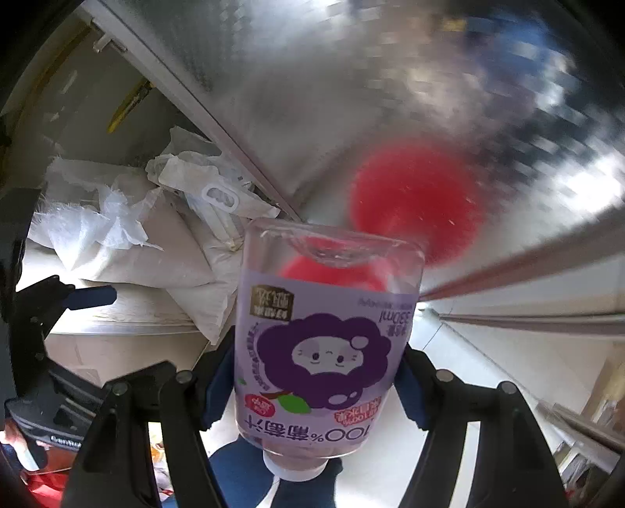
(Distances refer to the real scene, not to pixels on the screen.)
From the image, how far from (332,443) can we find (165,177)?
15.79 inches

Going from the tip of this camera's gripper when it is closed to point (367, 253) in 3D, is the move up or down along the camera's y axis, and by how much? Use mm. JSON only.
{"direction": "up", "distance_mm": 40}

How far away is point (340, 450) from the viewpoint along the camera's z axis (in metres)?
0.078

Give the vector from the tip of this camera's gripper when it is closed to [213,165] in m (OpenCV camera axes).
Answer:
(-0.169, -0.205, 0.217)

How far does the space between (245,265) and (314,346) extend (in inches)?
1.40

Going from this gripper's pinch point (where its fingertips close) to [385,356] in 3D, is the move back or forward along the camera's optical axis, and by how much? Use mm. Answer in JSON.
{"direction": "back", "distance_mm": 52}

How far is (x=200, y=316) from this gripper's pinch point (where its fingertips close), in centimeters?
44.6

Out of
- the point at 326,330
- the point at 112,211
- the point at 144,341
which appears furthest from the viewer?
the point at 144,341

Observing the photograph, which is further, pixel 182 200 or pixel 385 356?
pixel 182 200

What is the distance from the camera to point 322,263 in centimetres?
7.3

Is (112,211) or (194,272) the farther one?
(194,272)

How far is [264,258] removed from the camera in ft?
0.249

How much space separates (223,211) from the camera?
0.406 metres

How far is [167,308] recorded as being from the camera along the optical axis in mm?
451

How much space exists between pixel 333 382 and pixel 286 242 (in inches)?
1.95

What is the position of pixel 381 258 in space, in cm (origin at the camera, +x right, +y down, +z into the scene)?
(2.2, -0.2, 7.5)

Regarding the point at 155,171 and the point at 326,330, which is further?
the point at 155,171

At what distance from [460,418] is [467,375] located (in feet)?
1.939

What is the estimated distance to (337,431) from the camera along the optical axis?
0.252 ft

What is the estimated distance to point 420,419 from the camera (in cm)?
6.5

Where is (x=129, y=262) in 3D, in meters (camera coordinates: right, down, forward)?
(-0.300, -0.005, 0.300)

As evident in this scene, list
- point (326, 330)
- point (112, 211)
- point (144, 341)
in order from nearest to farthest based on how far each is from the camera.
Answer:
point (326, 330) → point (112, 211) → point (144, 341)

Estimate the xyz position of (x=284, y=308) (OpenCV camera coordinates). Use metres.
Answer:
(-0.010, 0.014, 0.074)

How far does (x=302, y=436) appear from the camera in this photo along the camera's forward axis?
2.97 inches

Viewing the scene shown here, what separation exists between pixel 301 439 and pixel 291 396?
2.3 centimetres

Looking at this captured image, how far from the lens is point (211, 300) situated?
490 mm
